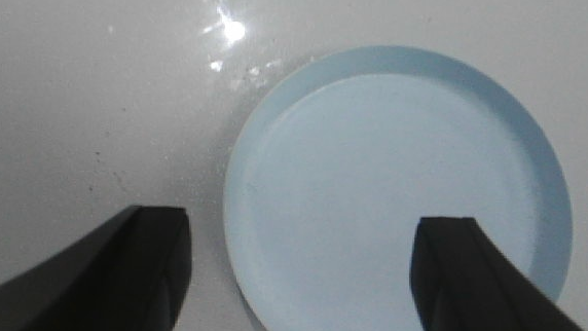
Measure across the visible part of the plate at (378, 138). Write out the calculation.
Physical size ~ 18.9 cm
Edges: (257, 315), (523, 108)
Size in pixels = sqrt((523 - 257)**2 + (315 - 108)**2) = 337 px
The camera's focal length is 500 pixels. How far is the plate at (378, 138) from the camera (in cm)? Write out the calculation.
Depth = focal length * physical size / size in pixels = 500 * 18.9 / 337 = 28.0 cm
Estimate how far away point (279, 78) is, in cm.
30.8
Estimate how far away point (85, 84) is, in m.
0.301
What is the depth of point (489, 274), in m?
0.090
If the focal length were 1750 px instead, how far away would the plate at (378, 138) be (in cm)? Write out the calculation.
Depth = focal length * physical size / size in pixels = 1750 * 18.9 / 337 = 98.1 cm
